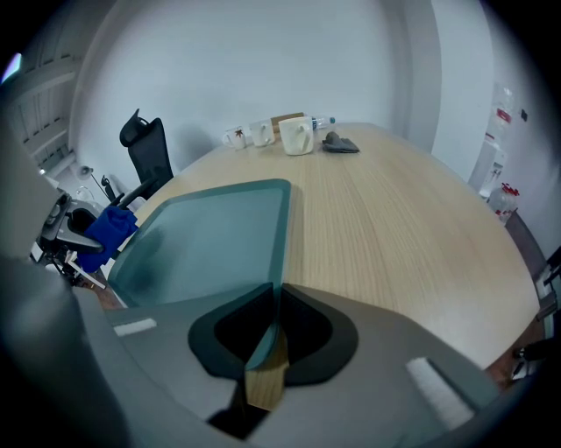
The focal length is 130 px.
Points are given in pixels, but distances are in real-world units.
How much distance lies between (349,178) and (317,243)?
142mm

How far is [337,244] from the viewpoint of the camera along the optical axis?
4.94 inches

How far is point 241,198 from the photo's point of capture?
22.0 centimetres

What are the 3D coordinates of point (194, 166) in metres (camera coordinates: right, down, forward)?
(-0.398, -0.250, 0.519)

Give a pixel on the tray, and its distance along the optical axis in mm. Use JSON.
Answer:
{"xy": [284, 223], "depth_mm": 160}

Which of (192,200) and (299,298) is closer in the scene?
(299,298)

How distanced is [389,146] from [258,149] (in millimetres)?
434

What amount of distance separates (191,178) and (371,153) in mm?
543

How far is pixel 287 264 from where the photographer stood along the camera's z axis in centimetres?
12.1

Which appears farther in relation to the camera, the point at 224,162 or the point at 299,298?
the point at 224,162

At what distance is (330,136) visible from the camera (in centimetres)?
31.1

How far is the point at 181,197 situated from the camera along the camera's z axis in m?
0.263

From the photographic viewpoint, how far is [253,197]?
21.6cm

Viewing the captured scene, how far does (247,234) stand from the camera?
0.507 feet

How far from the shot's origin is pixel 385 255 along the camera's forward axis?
0.104m

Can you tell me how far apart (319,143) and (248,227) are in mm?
359

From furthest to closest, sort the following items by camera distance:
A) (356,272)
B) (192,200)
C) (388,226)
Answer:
(192,200)
(388,226)
(356,272)

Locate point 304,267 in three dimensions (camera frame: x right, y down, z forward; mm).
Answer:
(22, 43, 116)
